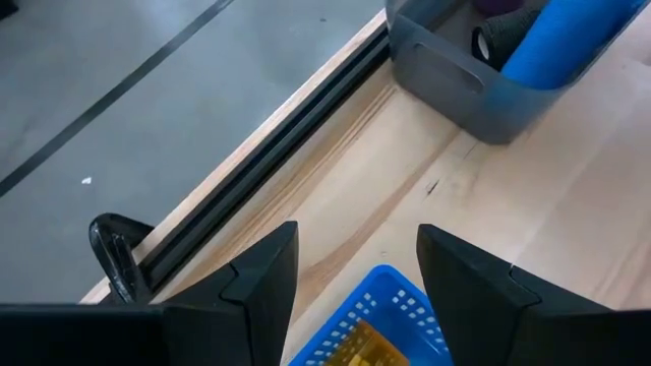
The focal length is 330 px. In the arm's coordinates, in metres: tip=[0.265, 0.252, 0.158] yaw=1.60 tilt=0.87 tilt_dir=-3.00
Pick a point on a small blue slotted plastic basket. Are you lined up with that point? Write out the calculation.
Small blue slotted plastic basket: pixel (388, 301)
Going straight down, the gripper lands at: (367, 297)
Error right in the image ≈ 0.012 m
Error up in the image ≈ 0.003 m
Image right, in the arm's axes = (cos(yaw), sin(yaw)) = (cos(1.60), sin(1.60)) = (-0.029, 1.000)
Image up, in the arm's axes = (-sin(yaw), cos(yaw)) = (-1.000, -0.029)
Move = error right * image right + error up * image up = 0.012 * (-0.029, 1.000) + 0.003 * (-1.000, -0.029) = (-0.003, 0.012) m
New position = tip + move = (0.265, 0.252) + (-0.003, 0.012) = (0.262, 0.264) m
Length of the move = sqrt((-0.003)^2 + 0.012^2) = 0.012 m
Lined up (within 0.02 m)? 0.012 < 0.02, so yes
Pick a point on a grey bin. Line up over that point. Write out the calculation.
Grey bin: pixel (493, 107)
Going straight down, the gripper lands at: (367, 297)
Error right in the image ≈ 0.092 m
Error up in the image ≈ 0.117 m
Image right, in the arm's axes = (cos(yaw), sin(yaw)) = (cos(1.60), sin(1.60)) = (-0.029, 1.000)
Image up, in the arm's axes = (-sin(yaw), cos(yaw)) = (-1.000, -0.029)
Move = error right * image right + error up * image up = 0.092 * (-0.029, 1.000) + 0.117 * (-1.000, -0.029) = (-0.120, 0.089) m
New position = tip + move = (0.265, 0.252) + (-0.120, 0.089) = (0.145, 0.341) m
Length of the move = sqrt((-0.120)^2 + 0.089^2) = 0.149 m
Already lined up (within 0.02 m)? 0.149 >= 0.02, so no
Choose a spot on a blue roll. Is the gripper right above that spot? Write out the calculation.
Blue roll: pixel (577, 24)
Going straight down, the gripper lands at: (367, 297)
Error right in the image ≈ 0.151 m
Error up in the image ≈ 0.162 m
Image right, in the arm's axes = (cos(yaw), sin(yaw)) = (cos(1.60), sin(1.60)) = (-0.029, 1.000)
Image up, in the arm's axes = (-sin(yaw), cos(yaw)) = (-1.000, -0.029)
Move = error right * image right + error up * image up = 0.151 * (-0.029, 1.000) + 0.162 * (-1.000, -0.029) = (-0.166, 0.146) m
New position = tip + move = (0.265, 0.252) + (-0.166, 0.146) = (0.099, 0.398) m
Length of the move = sqrt((-0.166)^2 + 0.146^2) = 0.221 m
Lined up (within 0.02 m)? 0.221 >= 0.02, so no
